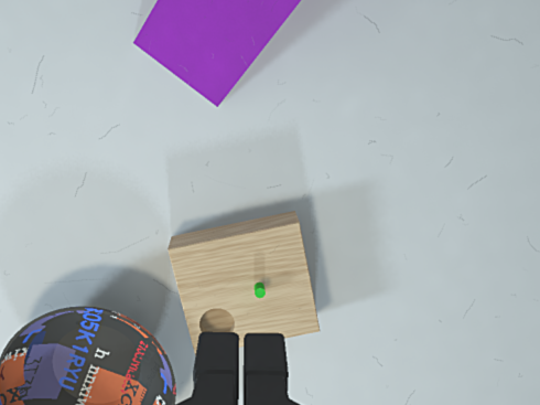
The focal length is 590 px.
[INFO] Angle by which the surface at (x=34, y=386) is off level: 44 deg
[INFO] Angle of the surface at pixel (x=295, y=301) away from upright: 90 deg
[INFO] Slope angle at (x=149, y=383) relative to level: 41 deg
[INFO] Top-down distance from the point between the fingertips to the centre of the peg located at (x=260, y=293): 5.9 centimetres
